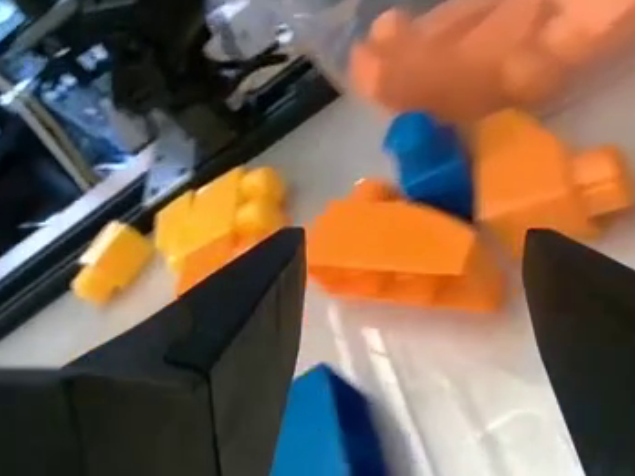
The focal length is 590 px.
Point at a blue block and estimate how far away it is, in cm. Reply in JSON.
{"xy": [424, 143], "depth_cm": 26.5}
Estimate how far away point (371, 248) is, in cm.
26.1
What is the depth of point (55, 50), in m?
0.758
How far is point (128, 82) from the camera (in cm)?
41.2
